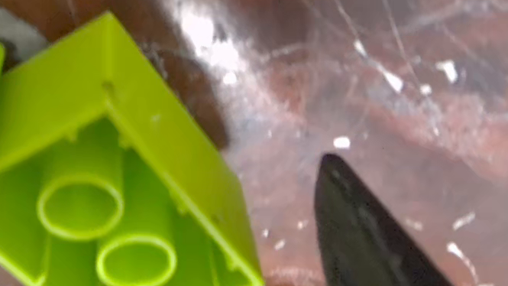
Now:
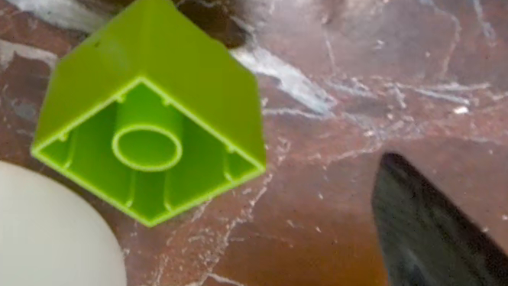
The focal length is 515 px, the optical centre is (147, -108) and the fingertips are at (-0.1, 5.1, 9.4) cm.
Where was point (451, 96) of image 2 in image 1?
[215, 60]
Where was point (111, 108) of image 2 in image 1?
out of view
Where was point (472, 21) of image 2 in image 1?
out of view
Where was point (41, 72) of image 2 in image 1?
out of view
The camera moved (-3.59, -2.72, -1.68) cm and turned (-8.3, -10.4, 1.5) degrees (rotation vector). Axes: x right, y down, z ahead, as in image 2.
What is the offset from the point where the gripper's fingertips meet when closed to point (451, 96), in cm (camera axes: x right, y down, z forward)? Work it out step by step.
In image 1: (215, 60)
Lens distortion: small
Without the rotation = (215, 60) rotated by (8.3, 10.4, -1.5) degrees = (313, -17)
Shift in x = 313 − 451 = -138 px
Pixels from centre = 313 − 147 = 166 px
Depth = (focal length × move right − pixels from centre × move ahead) / shift = (515 × (-3.59) − 166 × (-1.68)) / (-138) = (-1848.85 − (-278.88)) / (-138) = -1569.97 / (-138) = 11.4 cm
Right of the camera ≈ 6.8 cm
Down from the camera ≈ 4.2 cm
From the fingertips = (right, down, depth) − fingertips = (6.8, 4.2, 11.4) − (-0.1, 5.1, 9.4) = (6.9, -0.9, 2.0) cm
Between the fingers? no
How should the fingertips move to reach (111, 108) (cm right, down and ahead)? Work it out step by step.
In image 1: out of view, so can't triangulate
Depth by eye ≈ 10.5 cm
Right of the camera ≈ -0.7 cm
Down from the camera ≈ 4.1 cm
From the fingertips = (right, down, depth) − fingertips = (-0.7, 4.1, 10.5) − (-0.1, 5.1, 9.4) = (-0.6, -1.0, 1.1) cm
Between the fingers? maybe
